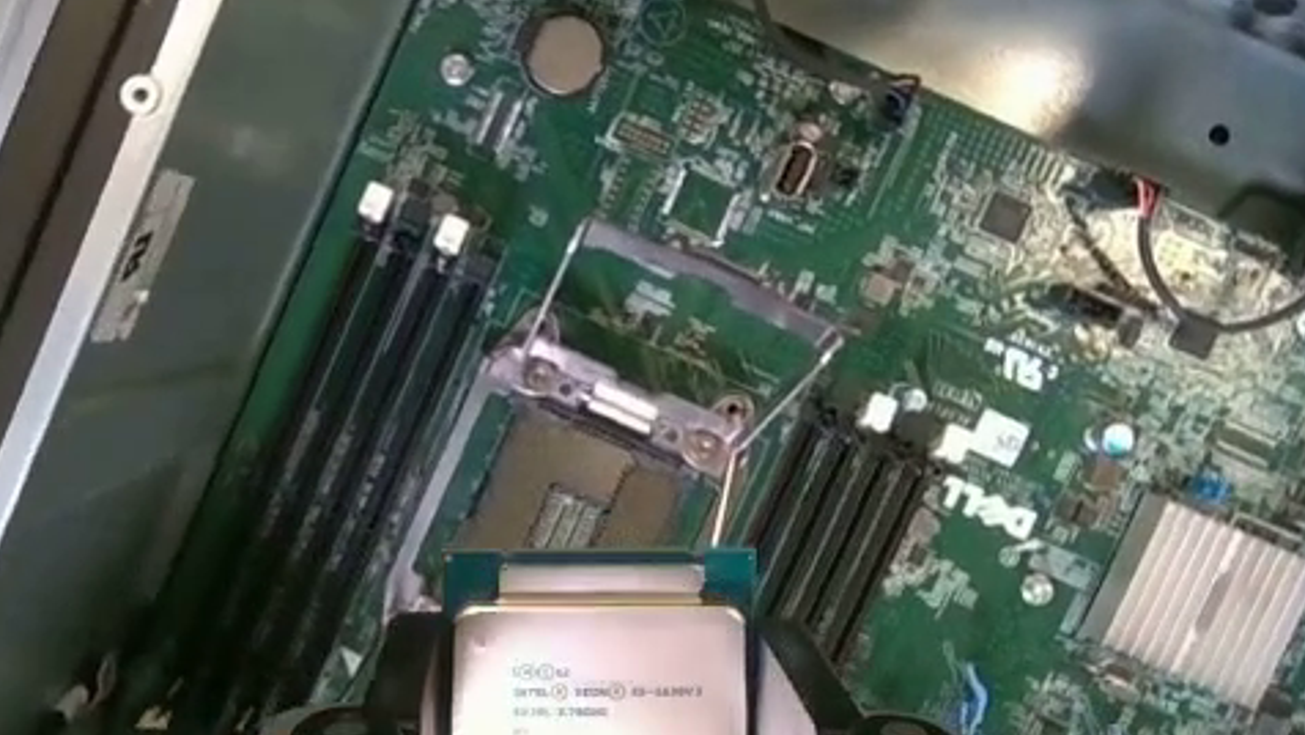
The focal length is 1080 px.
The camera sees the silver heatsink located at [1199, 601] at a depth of 27 cm.
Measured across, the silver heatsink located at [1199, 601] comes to 5 cm.
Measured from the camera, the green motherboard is 28 cm away.
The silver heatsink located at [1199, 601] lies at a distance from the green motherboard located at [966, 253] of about 11 cm.
